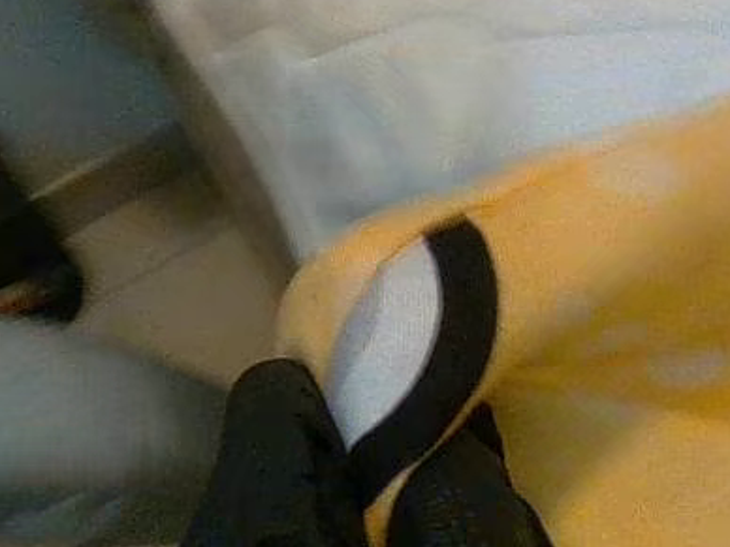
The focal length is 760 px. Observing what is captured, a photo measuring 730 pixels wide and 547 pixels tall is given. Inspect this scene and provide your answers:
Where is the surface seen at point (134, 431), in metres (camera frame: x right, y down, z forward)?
(-0.106, 0.072, 0.338)

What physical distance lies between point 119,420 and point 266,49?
0.774 ft

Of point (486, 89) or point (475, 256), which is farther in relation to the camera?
point (486, 89)

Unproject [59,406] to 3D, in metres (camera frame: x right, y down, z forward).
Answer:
(-0.128, 0.056, 0.306)

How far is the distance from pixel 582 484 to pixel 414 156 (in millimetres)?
238

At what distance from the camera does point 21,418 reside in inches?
11.33

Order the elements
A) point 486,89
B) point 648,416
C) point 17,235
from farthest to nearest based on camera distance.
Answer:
point 17,235 → point 486,89 → point 648,416

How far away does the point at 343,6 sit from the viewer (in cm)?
39.0

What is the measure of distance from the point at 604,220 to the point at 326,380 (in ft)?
0.105

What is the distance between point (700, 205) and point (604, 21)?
8.85 inches

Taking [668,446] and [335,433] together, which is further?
[668,446]

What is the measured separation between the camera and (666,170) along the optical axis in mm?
84

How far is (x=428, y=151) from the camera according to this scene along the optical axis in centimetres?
31.9

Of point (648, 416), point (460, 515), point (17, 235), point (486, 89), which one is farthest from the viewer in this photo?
point (17, 235)

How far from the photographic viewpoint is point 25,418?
0.949 ft

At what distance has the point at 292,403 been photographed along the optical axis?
0.072 meters

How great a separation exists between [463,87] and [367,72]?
6.9 cm

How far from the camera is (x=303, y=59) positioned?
1.367 ft

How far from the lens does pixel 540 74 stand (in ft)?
0.949

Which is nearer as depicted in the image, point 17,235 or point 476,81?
point 476,81

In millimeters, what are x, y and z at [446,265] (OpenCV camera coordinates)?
(8, -1, 73)

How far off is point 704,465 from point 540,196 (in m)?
0.052

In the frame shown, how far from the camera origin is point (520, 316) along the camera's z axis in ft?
0.245
